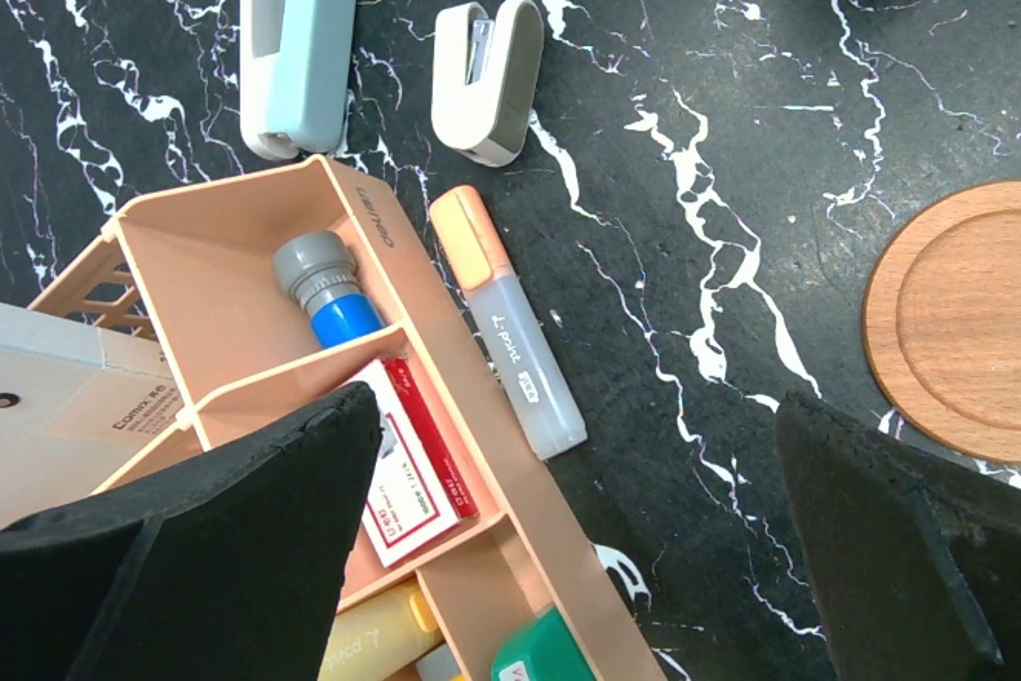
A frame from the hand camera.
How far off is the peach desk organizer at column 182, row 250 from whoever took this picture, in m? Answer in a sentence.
The peach desk organizer at column 182, row 250 lies at roughly 0.257 m from the camera.
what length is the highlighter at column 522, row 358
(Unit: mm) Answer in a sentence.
The longest measurement of the highlighter at column 522, row 358 is around 114 mm.
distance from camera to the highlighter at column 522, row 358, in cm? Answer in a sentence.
The depth of the highlighter at column 522, row 358 is 25.9 cm.
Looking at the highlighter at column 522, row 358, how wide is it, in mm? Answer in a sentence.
Side to side, the width of the highlighter at column 522, row 358 is about 22 mm.
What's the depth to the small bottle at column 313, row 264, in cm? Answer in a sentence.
From the viewpoint of this photo, the small bottle at column 313, row 264 is 28.1 cm away.
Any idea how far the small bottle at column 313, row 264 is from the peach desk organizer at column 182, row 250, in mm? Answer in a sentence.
A string stretched from the small bottle at column 313, row 264 to the peach desk organizer at column 182, row 250 would measure 48 mm.
